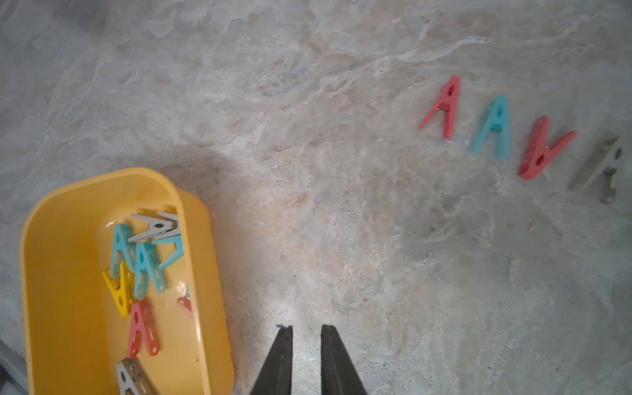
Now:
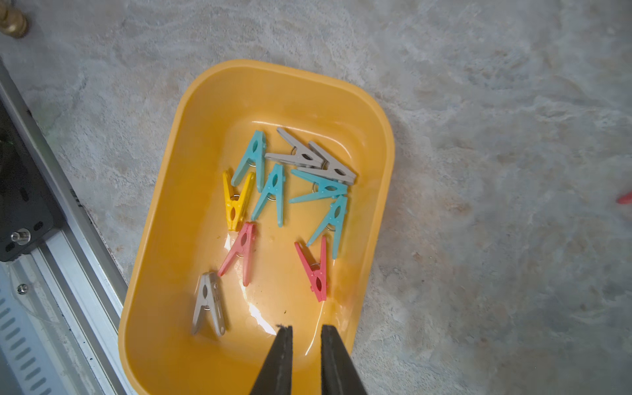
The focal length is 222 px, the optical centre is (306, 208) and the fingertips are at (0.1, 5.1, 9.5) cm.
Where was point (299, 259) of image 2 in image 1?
[184, 312]
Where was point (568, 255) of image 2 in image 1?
[401, 192]
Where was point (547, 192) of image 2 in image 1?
[361, 150]
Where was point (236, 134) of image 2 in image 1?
[103, 235]
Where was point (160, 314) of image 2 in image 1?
out of view
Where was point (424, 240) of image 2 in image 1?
[282, 240]
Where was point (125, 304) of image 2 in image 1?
out of view
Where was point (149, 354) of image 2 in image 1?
out of view
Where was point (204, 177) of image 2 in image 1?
[88, 283]
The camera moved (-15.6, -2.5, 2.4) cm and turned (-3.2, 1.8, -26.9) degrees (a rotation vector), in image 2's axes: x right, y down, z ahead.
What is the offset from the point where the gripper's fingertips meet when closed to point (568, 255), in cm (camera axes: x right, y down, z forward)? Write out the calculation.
In image 1: (401, 192)
Lens distortion: small
With the camera's turn undone = (401, 192) rotated by (3.2, -1.8, 26.9) degrees = (393, 223)
Shift in x = 393 − 568 = -175 px
Pixels from centre = 393 − 306 = 87 px
Depth = (focal length × move right − pixels from centre × move ahead) / shift = (222 × (-15.6) − 87 × 2.4) / (-175) = (-3463.2 − 208.8) / (-175) = -3672 / (-175) = 21.0 cm
Right of the camera ≈ 25.0 cm
Down from the camera ≈ 4.1 cm
From the fingertips = (right, down, depth) − fingertips = (25.0, 4.1, 21.0) − (0.1, 5.1, 9.5) = (24.9, -1.0, 11.5) cm
Is that point where the fingertips would close? no
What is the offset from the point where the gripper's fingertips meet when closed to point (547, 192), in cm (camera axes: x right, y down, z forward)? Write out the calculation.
In image 1: (361, 150)
Lens distortion: small
With the camera's turn undone = (361, 150) rotated by (3.2, -1.8, 26.9) degrees = (378, 167)
Shift in x = 378 − 547 = -169 px
Pixels from centre = 378 − 306 = 72 px
Depth = (focal length × move right − pixels from centre × move ahead) / shift = (222 × (-15.6) − 72 × 2.4) / (-169) = (-3463.2 − 172.8) / (-169) = -3636 / (-169) = 21.5 cm
Right of the camera = (x − centre x) × depth / focal length = (547 − 306) × 21.5 / 222 = 23.3 cm
Down from the camera = (y − centre y) × depth / focal length = (192 − 208) × 21.5 / 222 = -1.5 cm
From the fingertips = (right, down, depth) − fingertips = (23.3, -1.5, 21.5) − (0.1, 5.1, 9.5) = (23.2, -6.6, 12.0) cm
Is that point where the fingertips would close? no
